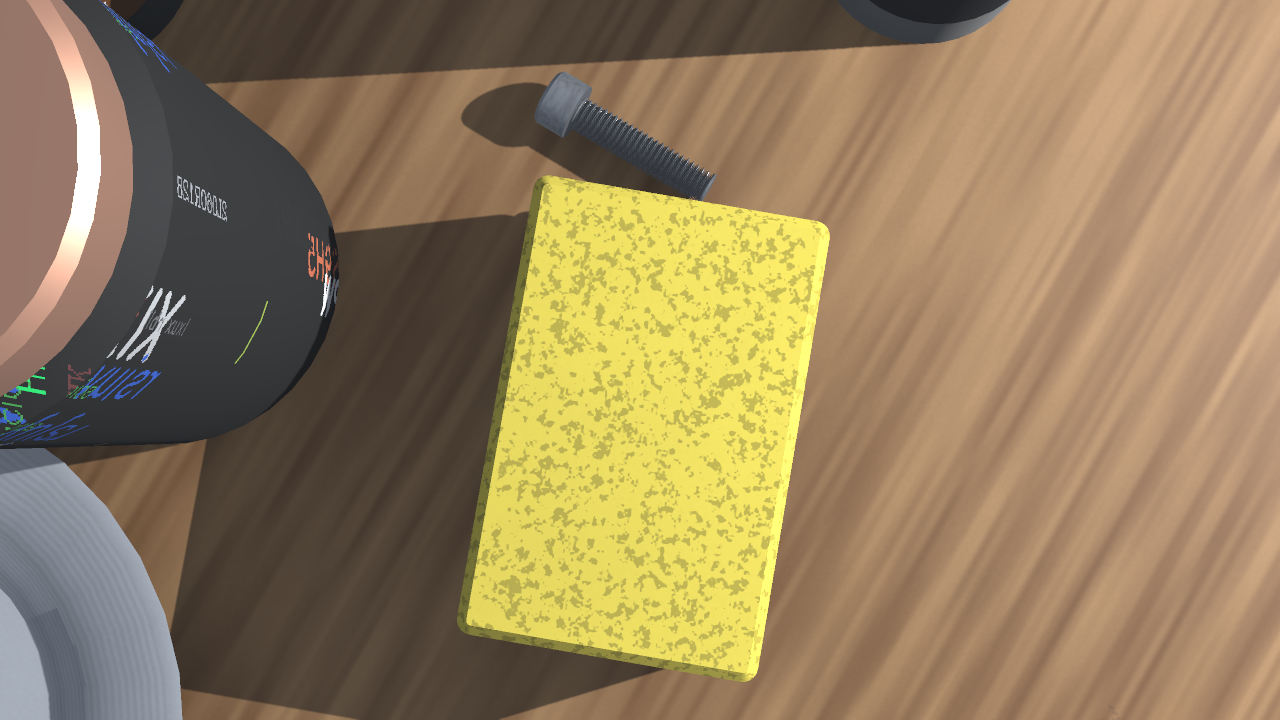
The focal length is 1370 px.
**Question:** Please tell me the depth of the sponge at (x=644, y=428) as seen from the camera.
**Answer:** 25.6 centimetres.

**Question:** How long would a straight line from the bolt at (x=616, y=136) to the sponge at (x=644, y=428) be?
**Answer:** 6.9 centimetres.

**Question:** Length of the straight line joining pixel (x=329, y=561) and pixel (x=1122, y=94)?
**Answer:** 20.0 centimetres.

**Question:** In the actual world, pixel (x=117, y=8) is how far from pixel (x=141, y=97)?
**Answer:** 10.6 centimetres.

**Question:** Not the pixel distance, the real one: how far is pixel (x=19, y=540) from pixel (x=291, y=158)?
**Answer:** 9.8 centimetres.

**Question:** So how far away from us is the bolt at (x=616, y=136) in this picture?
**Answer:** 29.0 centimetres.

**Question:** Pixel (x=291, y=158) — depth?
**Answer:** 28.3 centimetres.

**Question:** What distance is pixel (x=19, y=540) from the camera at?
**Answer:** 28.5 centimetres.

